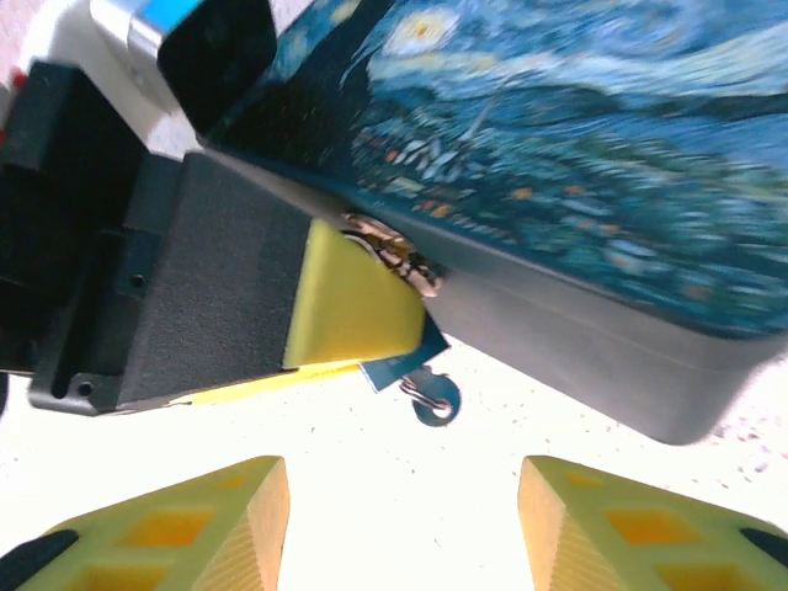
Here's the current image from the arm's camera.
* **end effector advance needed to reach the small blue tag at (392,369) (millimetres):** 39
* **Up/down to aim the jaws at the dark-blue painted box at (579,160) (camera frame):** up
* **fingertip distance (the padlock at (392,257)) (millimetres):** 57
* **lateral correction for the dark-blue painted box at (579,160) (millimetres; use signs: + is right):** 37
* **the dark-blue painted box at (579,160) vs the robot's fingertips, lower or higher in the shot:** higher
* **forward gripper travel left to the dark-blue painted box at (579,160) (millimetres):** 35
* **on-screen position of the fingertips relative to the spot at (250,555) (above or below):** above
